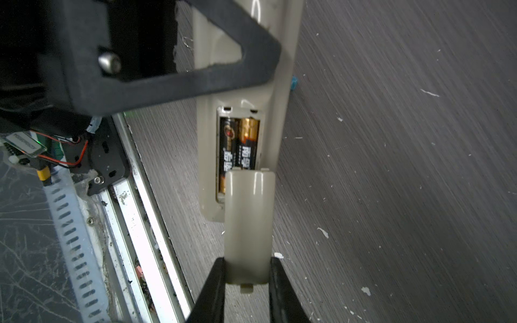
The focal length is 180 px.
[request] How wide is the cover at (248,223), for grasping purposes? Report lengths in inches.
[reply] 0.9 inches
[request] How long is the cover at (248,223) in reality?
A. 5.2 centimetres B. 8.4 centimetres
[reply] A
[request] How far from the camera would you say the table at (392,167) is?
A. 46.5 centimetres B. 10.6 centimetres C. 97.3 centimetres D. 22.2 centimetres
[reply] D
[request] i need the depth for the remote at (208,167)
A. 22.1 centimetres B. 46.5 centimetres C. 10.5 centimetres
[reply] C
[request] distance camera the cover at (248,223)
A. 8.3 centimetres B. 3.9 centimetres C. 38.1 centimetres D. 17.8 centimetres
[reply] A
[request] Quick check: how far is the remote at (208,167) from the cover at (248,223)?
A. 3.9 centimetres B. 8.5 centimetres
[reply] A
